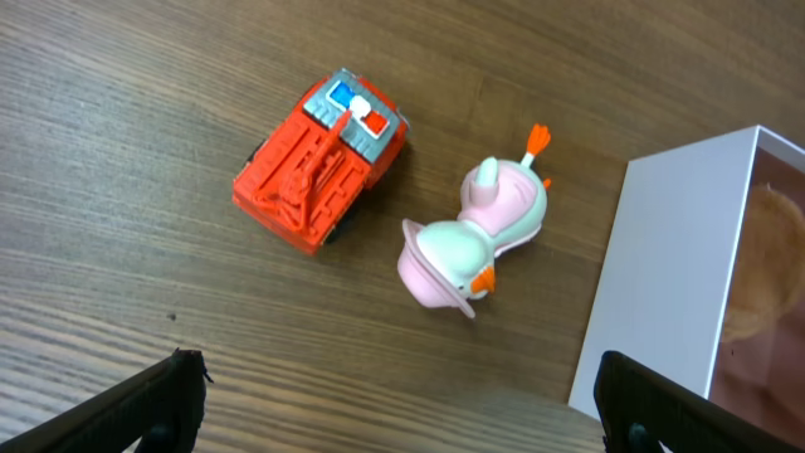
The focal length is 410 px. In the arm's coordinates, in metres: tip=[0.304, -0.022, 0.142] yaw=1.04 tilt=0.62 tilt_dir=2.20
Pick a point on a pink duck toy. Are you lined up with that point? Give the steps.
Pink duck toy: pixel (454, 247)
Spot straight below the gripper: (330, 310)
Offset right in the picture ≈ 0.061 m
Offset up in the picture ≈ 0.036 m
Picture right, in the arm's axes = (cos(yaw), sin(yaw)) = (cos(1.04), sin(1.04)) = (0.506, 0.862)
Picture up, in the arm's axes = (-sin(yaw), cos(yaw)) = (-0.862, 0.506)
Move = offset right × picture right + offset up × picture up = 0.061 × (0.506, 0.862) + 0.036 × (-0.862, 0.506) = (0.000, 0.071) m
Target = tip + move = (0.304, -0.022) + (0.000, 0.071) = (0.304, 0.049) m
Distance to move = √(0.000² + 0.071²) = 0.071 m
Lined up (within 0.02 m)? 0.071 ≥ 0.02, so no
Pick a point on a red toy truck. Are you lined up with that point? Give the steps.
Red toy truck: pixel (325, 156)
Spot straight below the gripper: (330, 310)
Offset right in the picture ≈ -0.011 m
Offset up in the picture ≈ 0.074 m
Picture right, in the arm's axes = (cos(yaw), sin(yaw)) = (cos(1.04), sin(1.04)) = (0.506, 0.862)
Picture up, in the arm's axes = (-sin(yaw), cos(yaw)) = (-0.862, 0.506)
Move = offset right × picture right + offset up × picture up = -0.011 × (0.506, 0.862) + 0.074 × (-0.862, 0.506) = (-0.069, 0.028) m
Target = tip + move = (0.304, -0.022) + (-0.069, 0.028) = (0.235, 0.006) m
Distance to move = √((-0.069)² + 0.028²) = 0.074 m
Lined up (within 0.02 m)? 0.074 ≥ 0.02, so no
